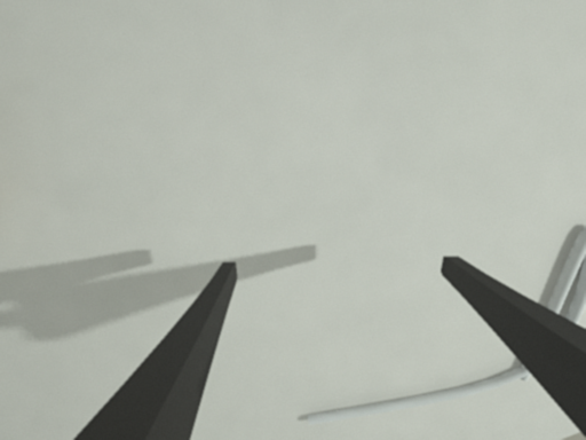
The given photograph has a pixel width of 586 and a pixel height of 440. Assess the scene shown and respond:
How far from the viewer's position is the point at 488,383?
20.9cm

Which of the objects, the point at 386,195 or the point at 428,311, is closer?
the point at 386,195

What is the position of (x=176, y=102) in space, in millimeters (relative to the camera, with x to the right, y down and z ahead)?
(-63, -63, 142)

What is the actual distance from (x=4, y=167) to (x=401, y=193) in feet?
0.765

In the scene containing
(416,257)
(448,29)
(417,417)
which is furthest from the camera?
(417,417)

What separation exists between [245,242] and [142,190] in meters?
0.069

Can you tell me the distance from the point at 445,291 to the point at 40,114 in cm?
27.1

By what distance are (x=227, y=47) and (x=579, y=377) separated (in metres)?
0.180

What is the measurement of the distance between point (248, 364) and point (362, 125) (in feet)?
0.618

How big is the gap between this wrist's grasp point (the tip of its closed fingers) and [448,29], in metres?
0.133

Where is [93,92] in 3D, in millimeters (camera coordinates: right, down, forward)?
(-106, -68, 140)

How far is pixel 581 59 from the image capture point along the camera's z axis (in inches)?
5.51

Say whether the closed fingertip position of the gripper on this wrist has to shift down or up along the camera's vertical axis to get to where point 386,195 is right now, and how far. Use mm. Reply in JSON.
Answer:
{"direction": "up", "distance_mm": 38}

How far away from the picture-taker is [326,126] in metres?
0.148

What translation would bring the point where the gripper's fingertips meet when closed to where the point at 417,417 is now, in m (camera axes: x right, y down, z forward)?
(0.084, 0.147, 0.098)

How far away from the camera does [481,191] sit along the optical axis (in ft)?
0.533

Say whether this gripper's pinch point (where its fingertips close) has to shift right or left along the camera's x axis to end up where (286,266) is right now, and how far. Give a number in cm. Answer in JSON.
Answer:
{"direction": "left", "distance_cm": 2.7}

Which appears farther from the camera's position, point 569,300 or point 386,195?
point 569,300

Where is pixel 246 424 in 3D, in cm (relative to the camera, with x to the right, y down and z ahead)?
(-3.9, 17.4, 22.4)

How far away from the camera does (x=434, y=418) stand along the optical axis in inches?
8.94

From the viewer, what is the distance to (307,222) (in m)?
0.166

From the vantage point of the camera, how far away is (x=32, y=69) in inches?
5.33

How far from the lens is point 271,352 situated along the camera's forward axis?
199 mm

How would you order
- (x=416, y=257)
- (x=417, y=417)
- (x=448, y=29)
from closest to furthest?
(x=448, y=29)
(x=416, y=257)
(x=417, y=417)

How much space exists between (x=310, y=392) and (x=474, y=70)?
24.6cm

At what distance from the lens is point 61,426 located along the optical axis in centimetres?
21.9
